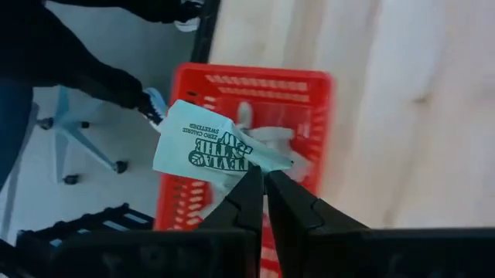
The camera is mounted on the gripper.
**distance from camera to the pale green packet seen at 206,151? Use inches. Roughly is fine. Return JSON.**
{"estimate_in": 4}

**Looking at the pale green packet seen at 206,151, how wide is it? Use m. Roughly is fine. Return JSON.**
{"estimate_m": 0.03}

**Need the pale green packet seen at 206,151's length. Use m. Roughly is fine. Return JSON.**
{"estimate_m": 0.06}

